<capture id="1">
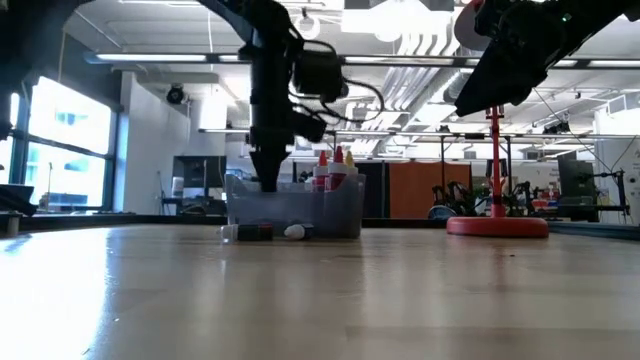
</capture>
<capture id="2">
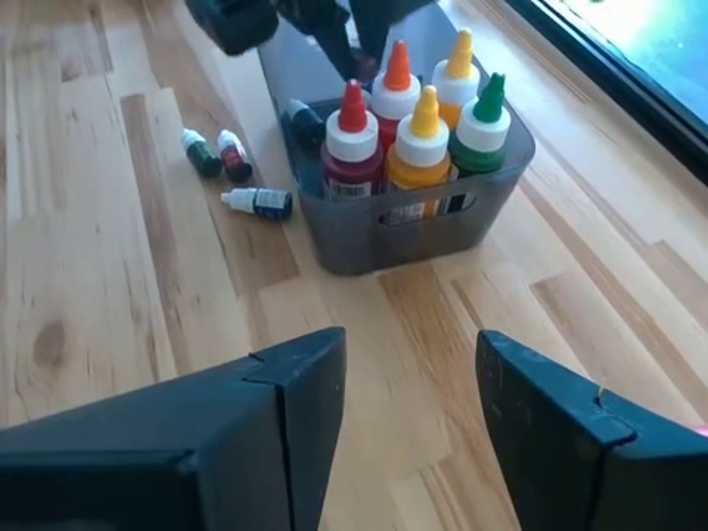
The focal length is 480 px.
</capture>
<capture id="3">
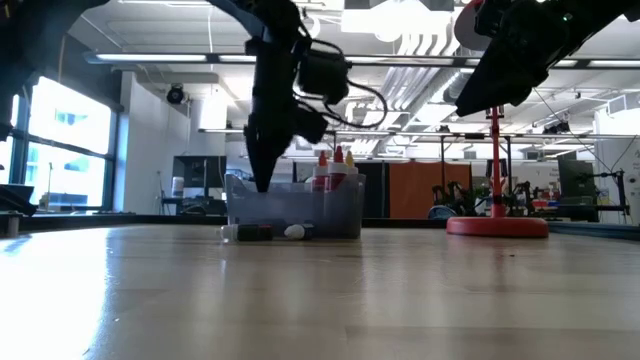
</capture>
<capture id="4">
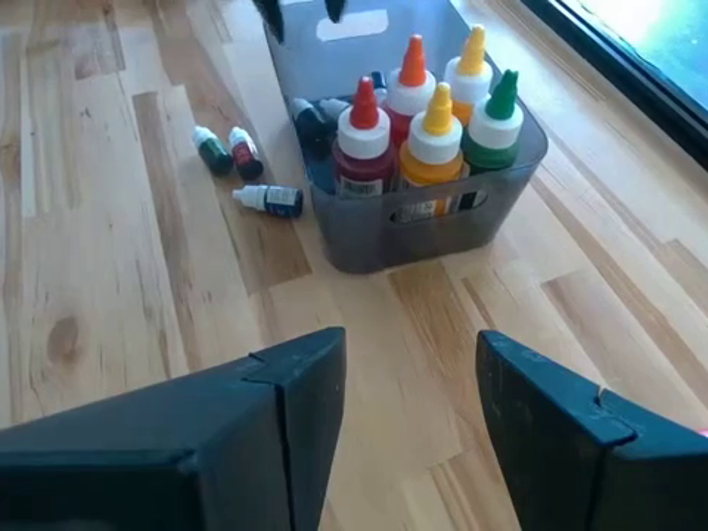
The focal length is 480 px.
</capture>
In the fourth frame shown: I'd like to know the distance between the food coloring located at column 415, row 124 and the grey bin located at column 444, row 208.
5.1 cm.
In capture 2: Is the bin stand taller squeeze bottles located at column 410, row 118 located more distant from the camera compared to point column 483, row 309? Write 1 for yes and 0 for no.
0
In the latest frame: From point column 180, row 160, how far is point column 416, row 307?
21.6 cm.
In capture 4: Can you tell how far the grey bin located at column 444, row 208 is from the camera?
26.1 cm.
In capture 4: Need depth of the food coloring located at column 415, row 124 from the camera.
23.2 cm.
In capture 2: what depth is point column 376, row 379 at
27.5 cm.
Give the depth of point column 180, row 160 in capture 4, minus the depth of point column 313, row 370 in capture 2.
29.1 cm.
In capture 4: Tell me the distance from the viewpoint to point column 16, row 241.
32.9 cm.
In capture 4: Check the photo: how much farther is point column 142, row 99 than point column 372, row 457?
16.3 cm.
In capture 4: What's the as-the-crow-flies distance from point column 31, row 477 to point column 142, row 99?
43.7 cm.
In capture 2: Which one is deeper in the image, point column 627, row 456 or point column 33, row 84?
Point column 33, row 84.
